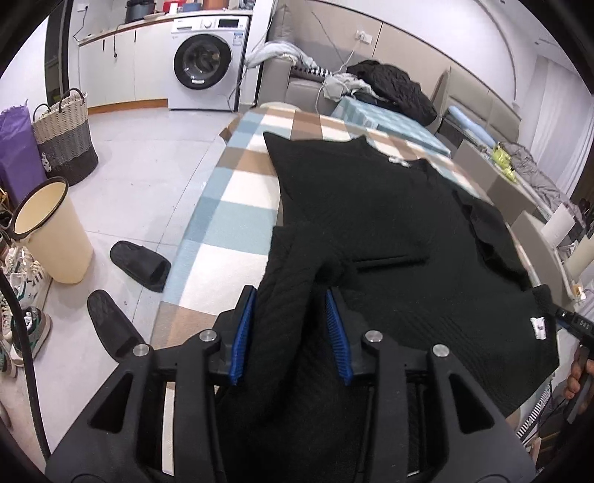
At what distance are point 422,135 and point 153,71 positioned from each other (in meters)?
2.537

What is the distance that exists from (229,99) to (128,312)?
6.586ft

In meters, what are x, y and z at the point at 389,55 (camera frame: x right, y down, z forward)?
(1.176, -2.154, 1.939)

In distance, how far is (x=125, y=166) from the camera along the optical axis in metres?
1.162

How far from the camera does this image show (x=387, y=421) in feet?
0.131

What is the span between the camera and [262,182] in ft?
1.038

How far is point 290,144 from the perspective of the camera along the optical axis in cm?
35.8

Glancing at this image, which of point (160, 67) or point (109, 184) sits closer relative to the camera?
point (109, 184)

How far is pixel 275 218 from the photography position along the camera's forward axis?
0.273m

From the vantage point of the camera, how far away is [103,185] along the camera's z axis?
1.008 meters

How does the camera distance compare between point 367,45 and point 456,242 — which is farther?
point 367,45

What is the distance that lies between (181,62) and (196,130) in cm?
82.8

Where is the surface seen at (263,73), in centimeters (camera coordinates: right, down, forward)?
(-21.1, -127.0, 147.4)

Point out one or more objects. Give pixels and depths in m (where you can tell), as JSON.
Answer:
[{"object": "black sweater", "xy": [372, 208]}, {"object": "checked blanket", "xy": [237, 208], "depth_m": 0.271}]

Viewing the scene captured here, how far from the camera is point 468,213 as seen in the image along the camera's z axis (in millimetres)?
356

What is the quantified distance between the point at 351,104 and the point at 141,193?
4.652 feet

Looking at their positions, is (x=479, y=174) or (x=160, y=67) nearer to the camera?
(x=479, y=174)

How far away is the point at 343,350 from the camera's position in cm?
7.4
